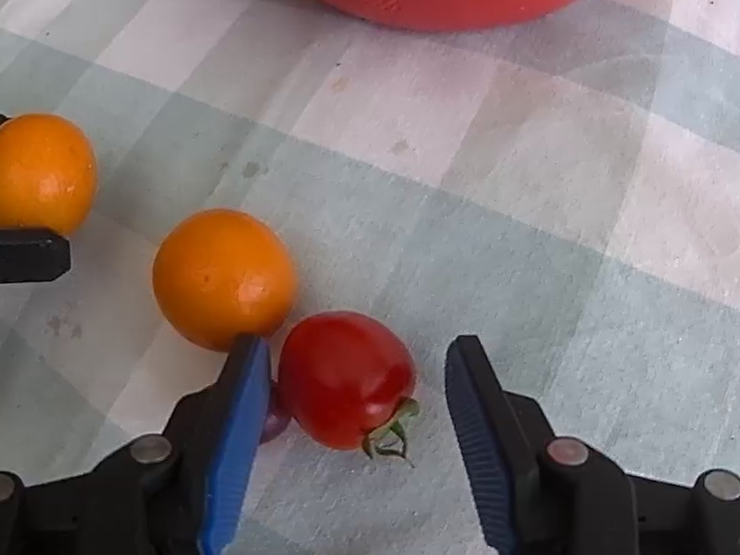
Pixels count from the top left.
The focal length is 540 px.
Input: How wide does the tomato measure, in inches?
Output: roughly 1.3 in
